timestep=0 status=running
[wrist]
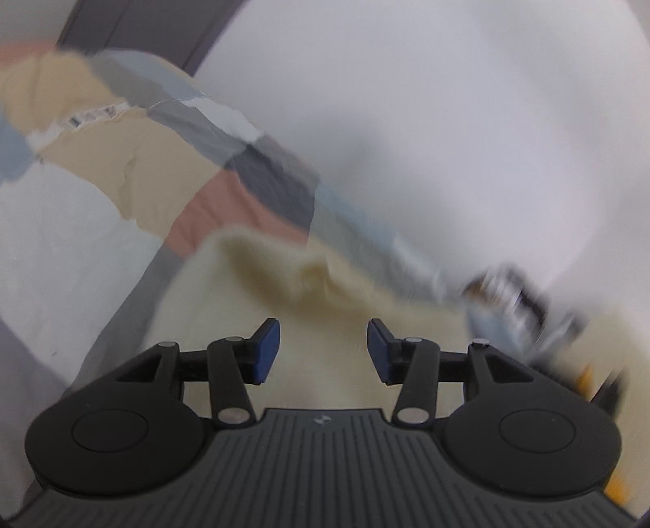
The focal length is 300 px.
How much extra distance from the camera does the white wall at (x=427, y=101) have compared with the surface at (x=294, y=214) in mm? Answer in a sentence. From the camera, the white wall at (x=427, y=101) is more distant than the surface at (x=294, y=214) by 488 millimetres.
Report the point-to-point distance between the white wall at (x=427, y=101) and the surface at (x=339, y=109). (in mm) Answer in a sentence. The actual distance between the white wall at (x=427, y=101) and the surface at (x=339, y=109) is close to 338 millimetres.
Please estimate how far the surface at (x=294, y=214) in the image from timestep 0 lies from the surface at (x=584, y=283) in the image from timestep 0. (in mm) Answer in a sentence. Going straight from the surface at (x=294, y=214) in the image from timestep 0 to the surface at (x=584, y=283) in the image from timestep 0 covers 1680 millimetres.
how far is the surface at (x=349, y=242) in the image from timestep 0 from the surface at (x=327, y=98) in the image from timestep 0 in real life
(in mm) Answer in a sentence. Between the surface at (x=327, y=98) in the image from timestep 0 and the surface at (x=349, y=242) in the image from timestep 0, the distance is 691 millimetres.
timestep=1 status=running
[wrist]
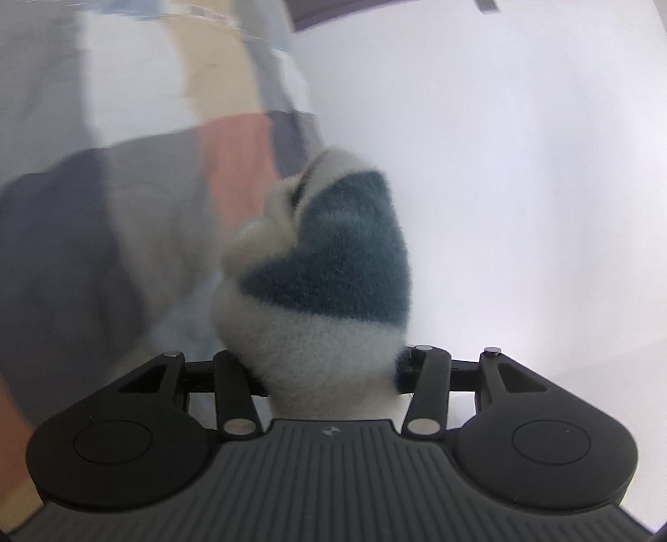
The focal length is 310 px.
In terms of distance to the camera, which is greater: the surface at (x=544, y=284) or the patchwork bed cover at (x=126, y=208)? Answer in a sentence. Of the surface at (x=544, y=284) and the patchwork bed cover at (x=126, y=208), the more remote from the camera is the surface at (x=544, y=284).
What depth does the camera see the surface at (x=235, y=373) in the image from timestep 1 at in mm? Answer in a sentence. The surface at (x=235, y=373) in the image from timestep 1 is at a depth of 90 millimetres.
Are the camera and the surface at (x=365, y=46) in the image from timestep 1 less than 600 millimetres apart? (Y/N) N
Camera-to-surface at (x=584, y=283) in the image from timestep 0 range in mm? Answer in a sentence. The estimated depth of the surface at (x=584, y=283) in the image from timestep 0 from the camera is 1229 millimetres.
